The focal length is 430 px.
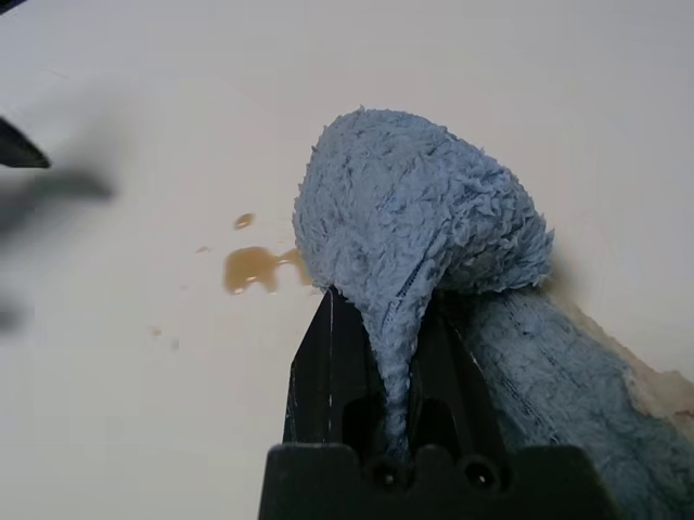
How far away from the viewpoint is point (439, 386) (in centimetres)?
7.7

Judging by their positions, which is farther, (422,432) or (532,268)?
(532,268)

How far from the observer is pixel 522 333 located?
0.350 ft

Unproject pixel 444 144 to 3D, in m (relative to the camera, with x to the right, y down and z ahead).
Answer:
(0.024, -0.027, 0.098)

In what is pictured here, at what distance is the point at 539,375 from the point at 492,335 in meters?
0.014

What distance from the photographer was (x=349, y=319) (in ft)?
0.307

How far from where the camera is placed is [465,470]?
6.0cm

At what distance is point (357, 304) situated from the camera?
95 mm

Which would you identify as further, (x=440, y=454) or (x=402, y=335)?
(x=402, y=335)

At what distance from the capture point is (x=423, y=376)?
7.9cm

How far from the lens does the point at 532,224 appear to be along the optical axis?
10.7 centimetres

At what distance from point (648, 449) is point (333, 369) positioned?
0.067 meters

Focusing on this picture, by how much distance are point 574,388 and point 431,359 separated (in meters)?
0.039

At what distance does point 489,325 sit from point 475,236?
1.15 inches

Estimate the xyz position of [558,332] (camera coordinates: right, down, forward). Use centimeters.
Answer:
(5.4, 1.8, 10.4)

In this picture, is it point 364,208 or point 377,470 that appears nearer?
point 377,470

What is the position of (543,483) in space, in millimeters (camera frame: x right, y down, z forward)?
(28, 31, 58)

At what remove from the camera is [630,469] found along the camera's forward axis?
86 millimetres

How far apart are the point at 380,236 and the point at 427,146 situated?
0.97 inches

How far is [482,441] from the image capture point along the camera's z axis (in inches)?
2.72
